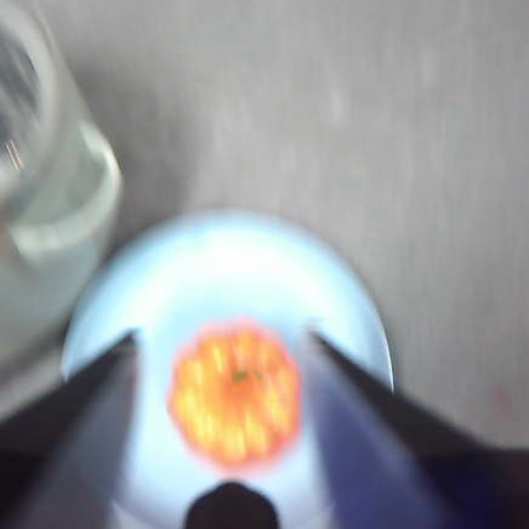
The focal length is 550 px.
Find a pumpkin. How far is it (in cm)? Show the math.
Position in the image: (237, 394)
Endpoints: (197, 335), (276, 460)
Size in the image = sqrt((276 - 197)^2 + (460 - 335)^2) = 148 px
Actual size: about 7.9 cm
Distance from the camera = focal length * actual size / size in the image = 550 * 7.9 / 148 = 29.4 cm
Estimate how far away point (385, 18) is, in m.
0.506
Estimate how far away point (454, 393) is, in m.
0.343
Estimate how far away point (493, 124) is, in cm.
43.9
